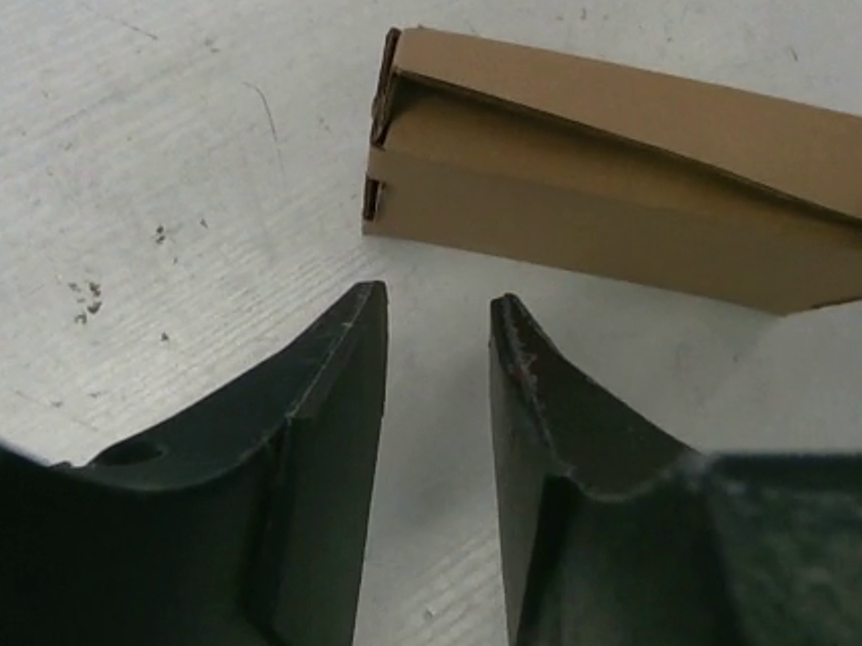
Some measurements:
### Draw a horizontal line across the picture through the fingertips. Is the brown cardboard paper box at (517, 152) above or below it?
above

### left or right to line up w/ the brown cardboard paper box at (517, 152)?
right

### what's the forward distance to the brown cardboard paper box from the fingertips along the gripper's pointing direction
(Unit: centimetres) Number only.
2.7

